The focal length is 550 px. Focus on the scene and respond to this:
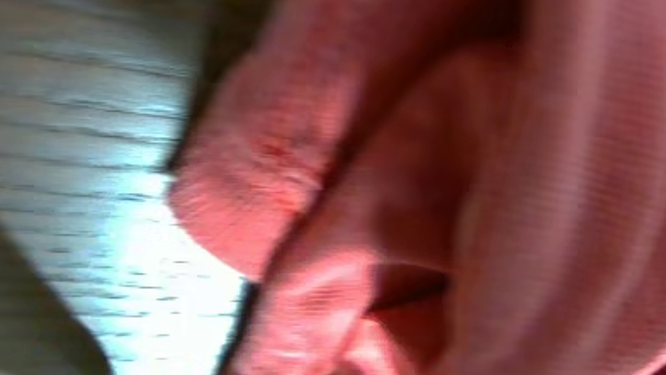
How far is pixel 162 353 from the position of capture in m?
0.098

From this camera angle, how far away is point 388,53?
2.71 inches

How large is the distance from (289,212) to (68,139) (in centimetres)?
3.1

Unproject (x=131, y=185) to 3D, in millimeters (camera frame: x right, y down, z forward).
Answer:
(-29, 0, 81)

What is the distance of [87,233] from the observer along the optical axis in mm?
83

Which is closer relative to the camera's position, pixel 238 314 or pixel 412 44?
pixel 412 44

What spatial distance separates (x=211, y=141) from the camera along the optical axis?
0.074m

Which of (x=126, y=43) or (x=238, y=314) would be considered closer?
(x=126, y=43)

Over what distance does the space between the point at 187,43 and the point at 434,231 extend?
40 millimetres

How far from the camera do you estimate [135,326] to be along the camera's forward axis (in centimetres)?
9.4

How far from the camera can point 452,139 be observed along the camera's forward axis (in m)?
0.071

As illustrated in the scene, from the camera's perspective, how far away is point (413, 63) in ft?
0.230

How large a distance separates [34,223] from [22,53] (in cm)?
2.4

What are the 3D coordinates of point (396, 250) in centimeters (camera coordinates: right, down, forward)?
(0.9, 0.9, 7.5)

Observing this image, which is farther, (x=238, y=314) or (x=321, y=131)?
(x=238, y=314)

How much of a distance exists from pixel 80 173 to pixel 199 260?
0.023 m

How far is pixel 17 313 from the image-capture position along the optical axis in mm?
86

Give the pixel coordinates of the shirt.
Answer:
(530, 194)
